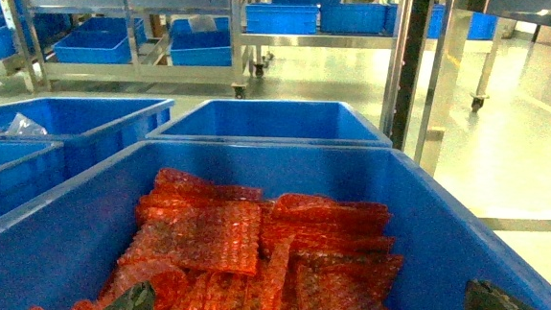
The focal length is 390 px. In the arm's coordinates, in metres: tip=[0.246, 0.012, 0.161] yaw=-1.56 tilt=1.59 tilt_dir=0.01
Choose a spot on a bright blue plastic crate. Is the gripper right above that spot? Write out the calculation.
Bright blue plastic crate: pixel (2, 174)
Where the gripper would land: below the image
Gap right in the image ≈ -0.301 m
Gap up in the image ≈ 0.296 m
Image right, in the arm's axes = (cos(yaw), sin(yaw)) = (cos(-1.56), sin(-1.56)) = (0.011, -1.000)
Image up, in the arm's axes = (-sin(yaw), cos(yaw)) = (1.000, 0.011)
Move = gap right × image right + gap up × image up = -0.301 × (0.011, -1.000) + 0.296 × (1.000, 0.011) = (0.293, 0.304) m
Target = tip + move = (0.246, 0.012) + (0.293, 0.304) = (0.539, 0.316) m
Length of the move = √(0.293² + 0.304²) = 0.422 m
Lined up (within 0.02 m)? 0.422 ≥ 0.02, so no
